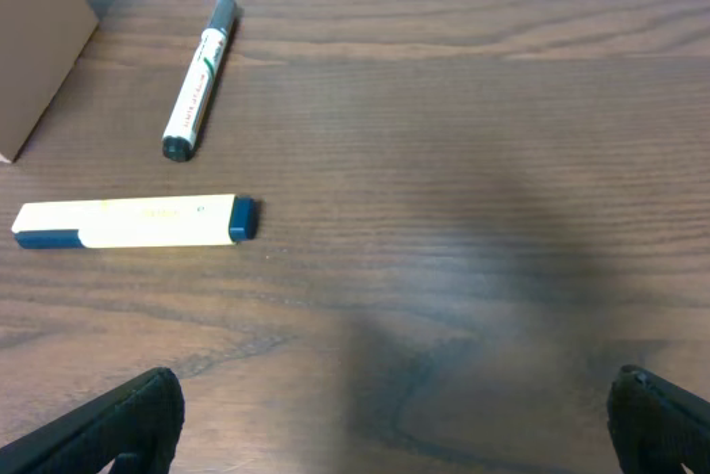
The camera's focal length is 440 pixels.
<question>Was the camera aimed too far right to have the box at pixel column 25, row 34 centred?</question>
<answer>Yes</answer>
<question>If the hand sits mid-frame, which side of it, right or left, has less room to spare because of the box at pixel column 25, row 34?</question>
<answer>Left</answer>
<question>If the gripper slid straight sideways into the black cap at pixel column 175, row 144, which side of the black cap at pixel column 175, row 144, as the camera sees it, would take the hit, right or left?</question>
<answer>Right</answer>
